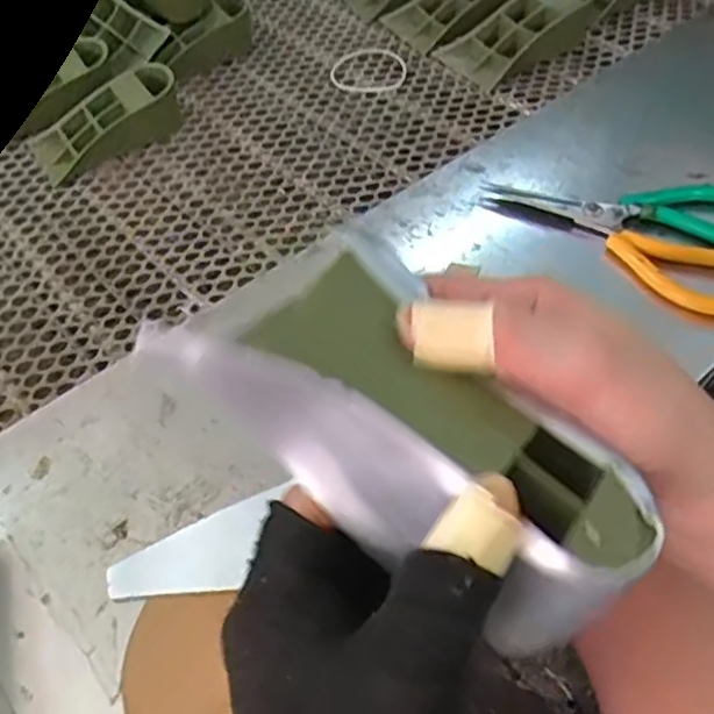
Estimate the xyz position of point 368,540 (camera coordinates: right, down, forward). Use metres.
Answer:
(0.003, 0.055, 0.219)

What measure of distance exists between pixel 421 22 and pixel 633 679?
0.579m

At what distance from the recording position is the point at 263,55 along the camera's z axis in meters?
0.689

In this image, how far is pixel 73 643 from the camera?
33.9cm

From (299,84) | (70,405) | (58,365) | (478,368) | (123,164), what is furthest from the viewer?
(299,84)

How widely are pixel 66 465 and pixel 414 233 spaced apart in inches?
10.17

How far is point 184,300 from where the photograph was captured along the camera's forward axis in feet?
1.594

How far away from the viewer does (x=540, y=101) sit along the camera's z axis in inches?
23.67

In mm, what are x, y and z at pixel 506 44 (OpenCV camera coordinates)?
(133, -277, 647)

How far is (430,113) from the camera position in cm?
61.2

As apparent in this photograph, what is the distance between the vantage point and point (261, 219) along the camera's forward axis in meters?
0.541

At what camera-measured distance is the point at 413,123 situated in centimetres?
60.3

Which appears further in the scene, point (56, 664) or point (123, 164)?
point (123, 164)

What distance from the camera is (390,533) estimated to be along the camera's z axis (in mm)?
216

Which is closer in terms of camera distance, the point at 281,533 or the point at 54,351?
the point at 281,533

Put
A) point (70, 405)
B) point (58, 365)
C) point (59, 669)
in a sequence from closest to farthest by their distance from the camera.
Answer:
point (59, 669), point (70, 405), point (58, 365)

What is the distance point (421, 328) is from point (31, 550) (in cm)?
26.4

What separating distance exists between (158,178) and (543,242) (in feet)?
1.008

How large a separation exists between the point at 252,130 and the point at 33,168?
7.14 inches

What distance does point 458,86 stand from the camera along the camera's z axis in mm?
628

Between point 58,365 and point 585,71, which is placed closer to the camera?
point 58,365

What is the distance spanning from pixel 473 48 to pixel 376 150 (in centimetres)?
15.1

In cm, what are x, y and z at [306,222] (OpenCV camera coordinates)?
(-3.7, -9.8, 53.3)
